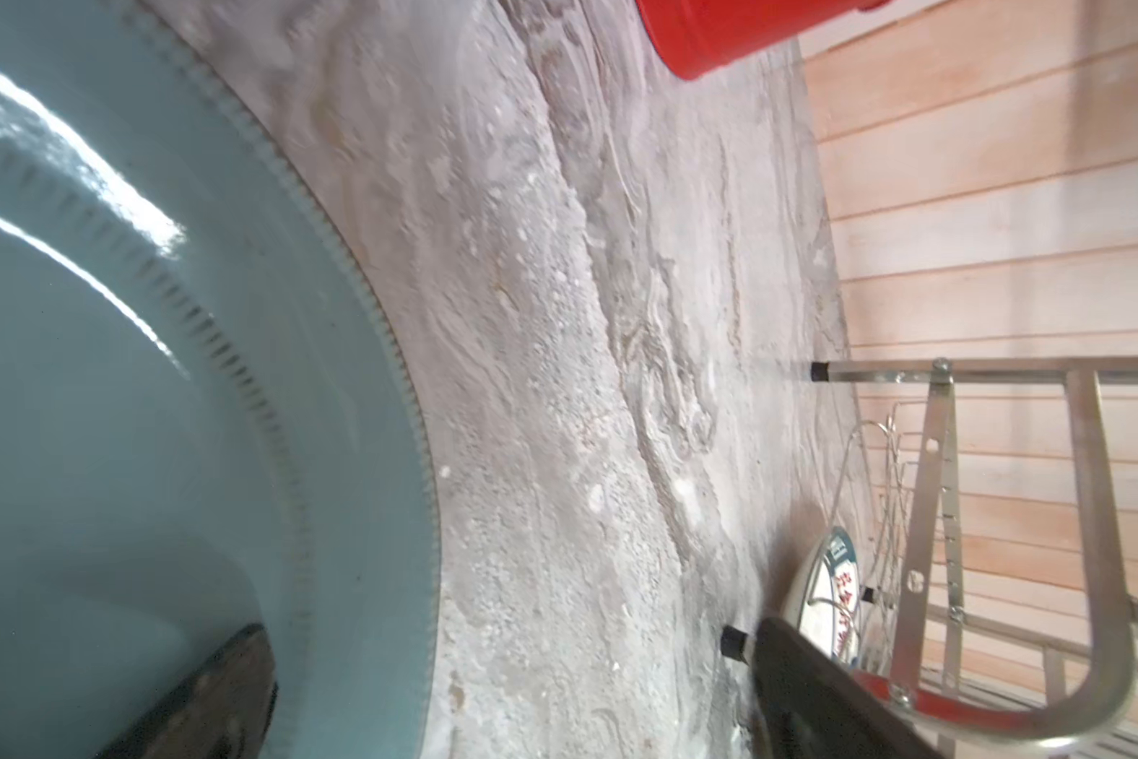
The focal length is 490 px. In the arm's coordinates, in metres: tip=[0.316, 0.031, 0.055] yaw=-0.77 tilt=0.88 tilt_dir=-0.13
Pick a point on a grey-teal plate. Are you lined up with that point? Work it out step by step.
Grey-teal plate: pixel (132, 454)
Spot straight below the gripper: (381, 580)
Gap right in the image ≈ -0.053 m
Gap up in the image ≈ 0.038 m
Image right, in the arm's axes = (cos(yaw), sin(yaw)) = (cos(-0.77), sin(-0.77)) = (0.718, -0.696)
Image up, in the arm's axes = (-sin(yaw), cos(yaw)) = (0.696, 0.718)
Move = gap right * image right + gap up * image up = -0.053 * (0.718, -0.696) + 0.038 * (0.696, 0.718) = (-0.012, 0.064) m
Target = tip + move = (0.316, 0.031) + (-0.012, 0.064) = (0.304, 0.095) m
Length of the move = sqrt((-0.012)^2 + 0.064^2) = 0.065 m
Lined up (within 0.02 m)? 0.065 >= 0.02, so no
